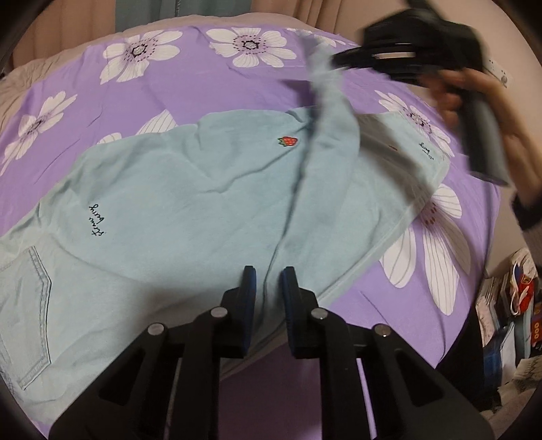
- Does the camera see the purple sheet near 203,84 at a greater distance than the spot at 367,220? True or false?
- True.
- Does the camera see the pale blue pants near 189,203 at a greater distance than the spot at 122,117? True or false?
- False.
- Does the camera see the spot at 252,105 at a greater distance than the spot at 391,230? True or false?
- True.
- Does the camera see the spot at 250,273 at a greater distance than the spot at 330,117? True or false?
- False.
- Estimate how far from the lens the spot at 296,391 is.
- 0.090 m.
